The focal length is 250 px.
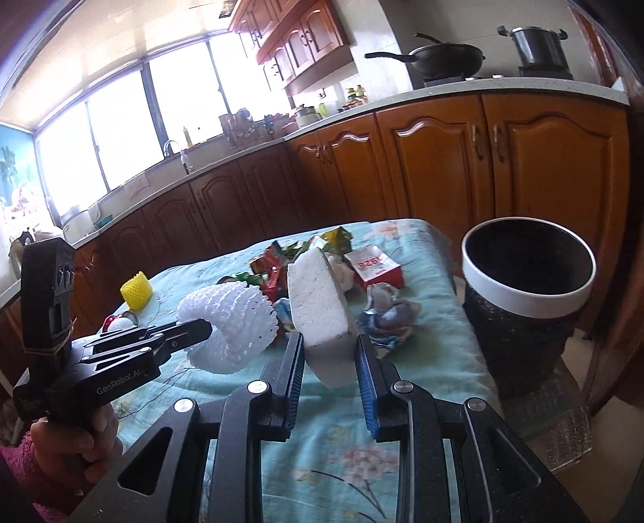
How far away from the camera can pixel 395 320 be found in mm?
207

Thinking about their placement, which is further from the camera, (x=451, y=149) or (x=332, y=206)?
(x=332, y=206)

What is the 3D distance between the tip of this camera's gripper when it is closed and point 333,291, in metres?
0.028

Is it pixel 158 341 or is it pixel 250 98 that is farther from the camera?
pixel 250 98

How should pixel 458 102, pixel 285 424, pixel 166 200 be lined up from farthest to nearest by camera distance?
1. pixel 166 200
2. pixel 458 102
3. pixel 285 424

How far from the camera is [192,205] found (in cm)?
135.2

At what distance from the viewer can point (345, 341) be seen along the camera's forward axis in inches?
4.34

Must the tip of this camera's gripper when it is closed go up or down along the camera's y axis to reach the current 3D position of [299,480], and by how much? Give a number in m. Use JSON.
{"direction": "down", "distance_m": 0.111}

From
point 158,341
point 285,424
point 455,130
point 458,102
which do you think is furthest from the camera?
point 455,130

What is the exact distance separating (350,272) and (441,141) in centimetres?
65.0

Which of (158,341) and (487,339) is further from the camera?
(487,339)

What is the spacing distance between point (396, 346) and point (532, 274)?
0.292 metres

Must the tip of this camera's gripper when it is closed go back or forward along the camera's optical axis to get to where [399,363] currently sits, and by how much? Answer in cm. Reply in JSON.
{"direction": "forward", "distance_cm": 6.9}

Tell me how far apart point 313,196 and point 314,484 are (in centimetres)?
157.9

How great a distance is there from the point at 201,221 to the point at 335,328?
1.575m

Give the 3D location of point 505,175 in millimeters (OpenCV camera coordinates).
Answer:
(505, -286, 532)

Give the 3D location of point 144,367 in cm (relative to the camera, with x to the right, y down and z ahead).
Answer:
(-11.7, 5.8, 11.9)

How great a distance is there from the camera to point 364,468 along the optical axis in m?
0.134

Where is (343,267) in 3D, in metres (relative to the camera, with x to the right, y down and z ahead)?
(0.019, -0.010, 0.298)

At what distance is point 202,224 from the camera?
1422 millimetres

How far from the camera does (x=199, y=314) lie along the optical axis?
16.8cm

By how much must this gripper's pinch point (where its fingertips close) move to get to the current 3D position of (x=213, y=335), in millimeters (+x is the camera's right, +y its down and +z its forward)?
(-90, 10, 47)

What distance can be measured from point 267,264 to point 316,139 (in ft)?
3.631

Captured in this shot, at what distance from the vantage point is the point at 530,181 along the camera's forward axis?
1.552 feet

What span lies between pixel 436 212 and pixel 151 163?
81.56 inches

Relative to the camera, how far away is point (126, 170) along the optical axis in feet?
4.525

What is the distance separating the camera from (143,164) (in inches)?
57.23
